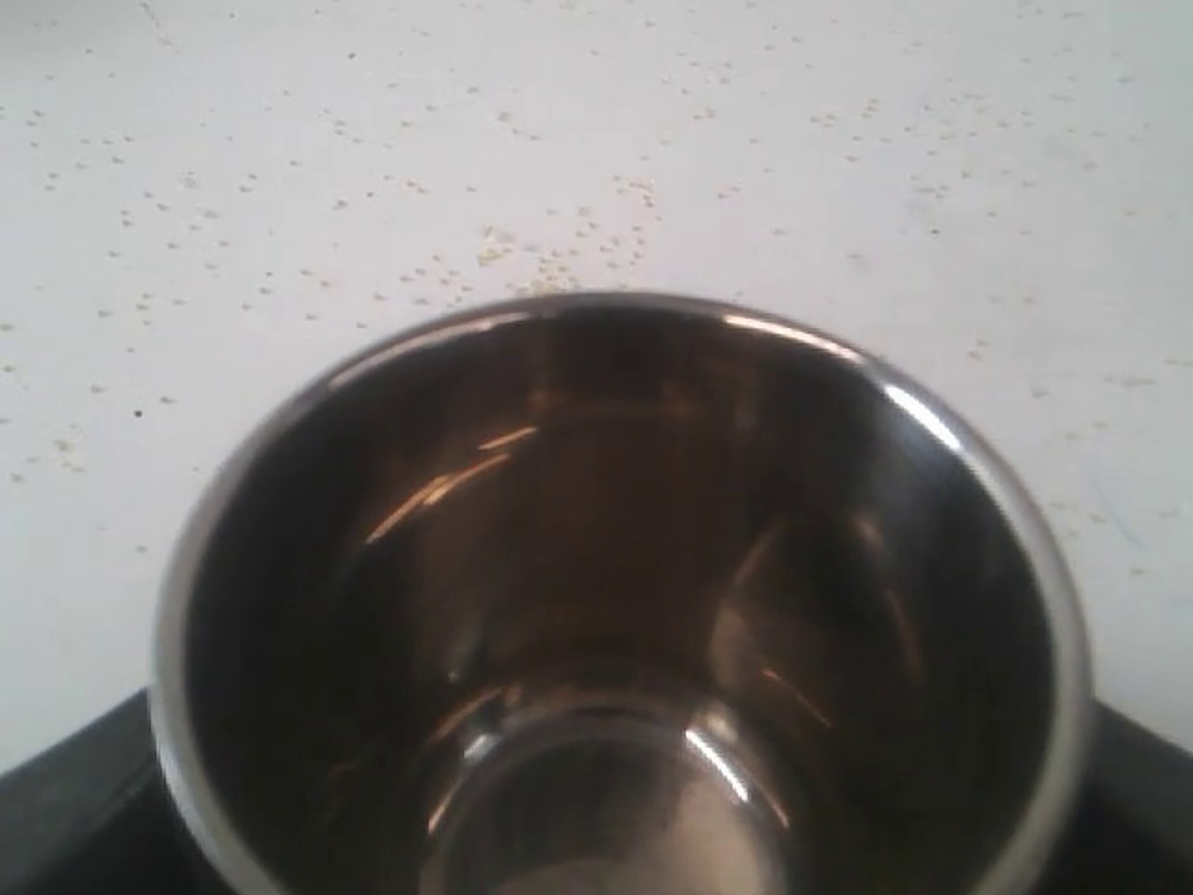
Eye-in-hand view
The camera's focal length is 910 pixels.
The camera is 0.151 m above the work surface.
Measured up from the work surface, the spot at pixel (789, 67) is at 0.000 m.
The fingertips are 0.039 m off the work surface.
